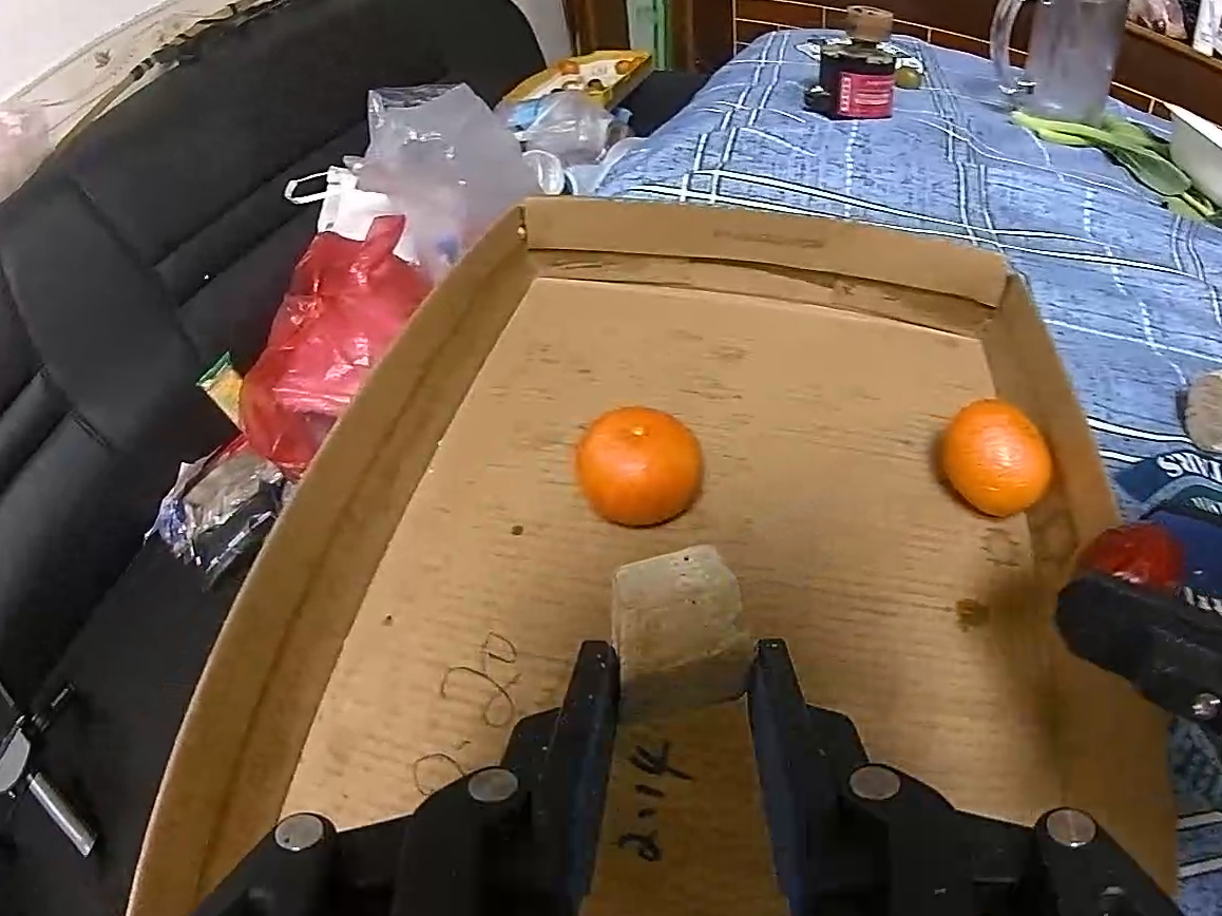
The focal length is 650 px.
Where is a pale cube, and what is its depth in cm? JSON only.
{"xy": [680, 623], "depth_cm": 11.0}
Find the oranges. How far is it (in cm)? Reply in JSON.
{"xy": [640, 465], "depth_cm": 16.4}
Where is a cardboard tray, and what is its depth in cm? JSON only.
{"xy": [771, 248], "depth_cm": 24.1}
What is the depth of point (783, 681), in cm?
10.3
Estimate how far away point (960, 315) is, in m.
0.242
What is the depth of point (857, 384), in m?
0.225
